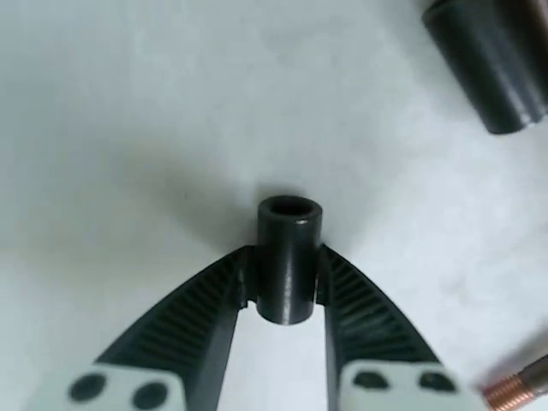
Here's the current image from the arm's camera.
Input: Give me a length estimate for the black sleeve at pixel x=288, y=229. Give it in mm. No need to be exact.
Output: 45
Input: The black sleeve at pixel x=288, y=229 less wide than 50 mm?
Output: Yes
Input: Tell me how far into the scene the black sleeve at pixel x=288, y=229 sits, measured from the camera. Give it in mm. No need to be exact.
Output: 118
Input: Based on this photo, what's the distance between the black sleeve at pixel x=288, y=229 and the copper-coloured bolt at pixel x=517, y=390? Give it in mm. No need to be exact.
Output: 122
